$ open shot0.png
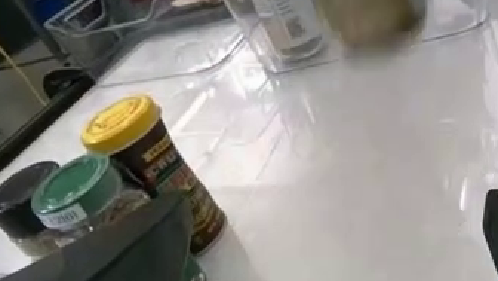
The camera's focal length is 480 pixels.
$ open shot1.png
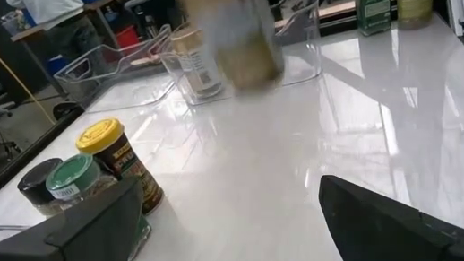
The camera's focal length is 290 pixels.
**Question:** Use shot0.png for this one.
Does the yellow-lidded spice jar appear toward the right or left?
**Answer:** left

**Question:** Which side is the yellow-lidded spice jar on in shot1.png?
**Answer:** left

